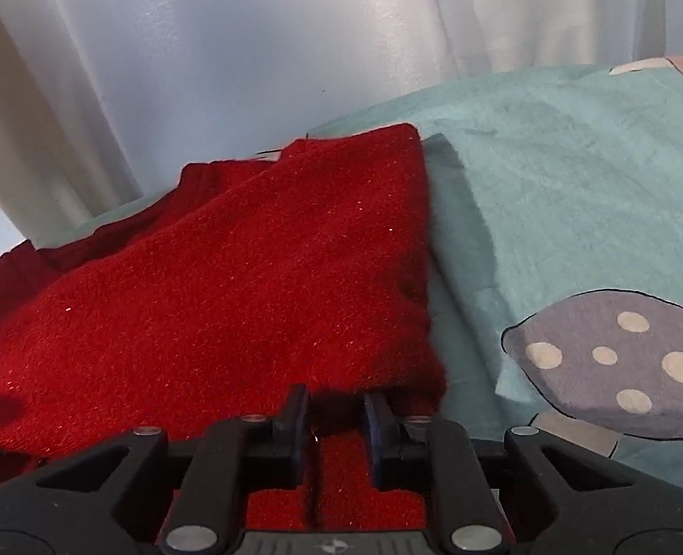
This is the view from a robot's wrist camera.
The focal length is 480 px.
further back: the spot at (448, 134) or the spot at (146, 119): the spot at (146, 119)
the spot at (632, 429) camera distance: 140mm
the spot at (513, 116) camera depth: 290mm
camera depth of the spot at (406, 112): 372mm
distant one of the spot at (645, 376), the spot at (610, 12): the spot at (610, 12)
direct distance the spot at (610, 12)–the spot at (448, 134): 271mm
